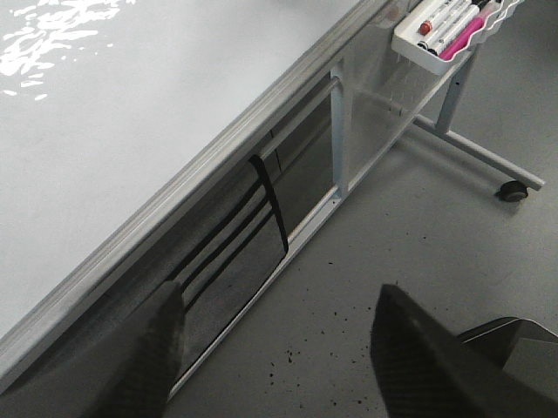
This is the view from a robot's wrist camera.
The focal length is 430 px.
> So how far away from us is the board at [113, 113] in this picture (centimetres)?
28.8 cm.
> Measure the sideways offset of the board at [113, 113] from the jaws. [centimetres]
10.7 cm left.
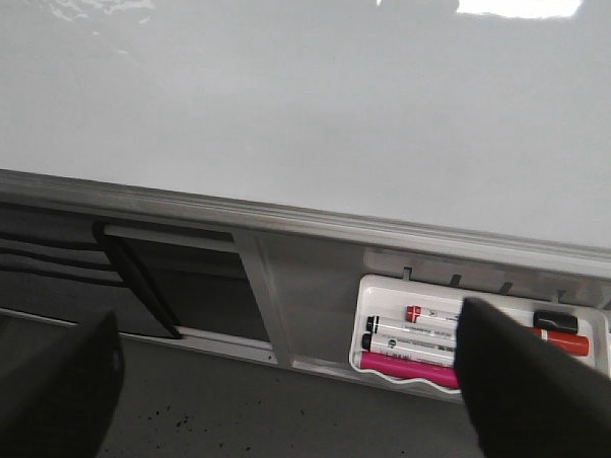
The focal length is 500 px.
> So how far away from us is the small white tray at [469, 340] in this picture (centimetres)?
10.8 cm.
> Measure the sideways offset of the small white tray at [469, 340] from the jaws. [centimetres]
3.8 cm right.
